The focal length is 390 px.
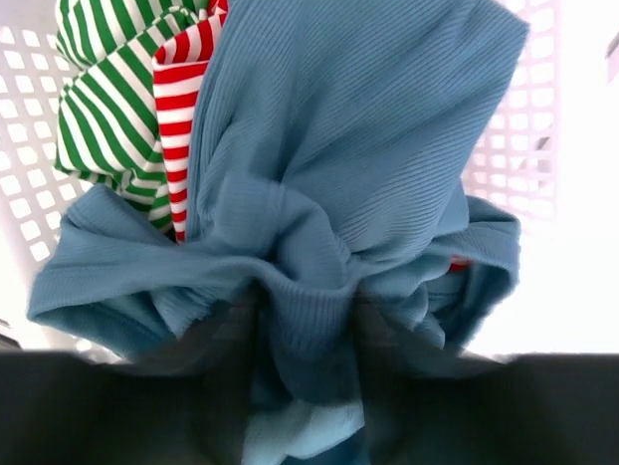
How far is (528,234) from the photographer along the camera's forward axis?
19.7 cm

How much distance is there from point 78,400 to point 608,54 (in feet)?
1.08

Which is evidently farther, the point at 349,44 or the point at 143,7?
the point at 143,7

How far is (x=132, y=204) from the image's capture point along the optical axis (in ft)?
0.59

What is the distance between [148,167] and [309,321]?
0.11 m

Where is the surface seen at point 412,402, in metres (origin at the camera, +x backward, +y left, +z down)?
(-0.063, -0.017, 0.028)

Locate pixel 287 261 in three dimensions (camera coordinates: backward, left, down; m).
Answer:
(-0.121, 0.007, 0.009)

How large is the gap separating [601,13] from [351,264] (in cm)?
26.2

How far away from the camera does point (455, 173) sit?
0.13m

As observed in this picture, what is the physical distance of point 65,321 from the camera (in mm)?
158

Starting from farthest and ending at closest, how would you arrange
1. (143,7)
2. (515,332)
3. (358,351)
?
(515,332) → (143,7) → (358,351)

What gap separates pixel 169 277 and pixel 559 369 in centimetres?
11.9

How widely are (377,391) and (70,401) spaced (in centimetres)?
7.2

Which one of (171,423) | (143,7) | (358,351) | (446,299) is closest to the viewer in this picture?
(171,423)

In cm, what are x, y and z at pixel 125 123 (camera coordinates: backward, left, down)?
(-16.5, 7.8, -4.6)

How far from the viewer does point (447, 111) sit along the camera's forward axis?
12.9 centimetres

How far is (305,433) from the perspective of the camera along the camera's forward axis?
127 mm

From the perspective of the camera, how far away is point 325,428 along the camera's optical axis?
128mm

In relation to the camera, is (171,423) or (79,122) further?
(79,122)

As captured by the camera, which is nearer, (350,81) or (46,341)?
(350,81)

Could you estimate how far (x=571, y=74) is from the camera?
0.519 ft

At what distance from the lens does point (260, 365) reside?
0.13 meters

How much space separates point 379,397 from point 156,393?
0.06 m
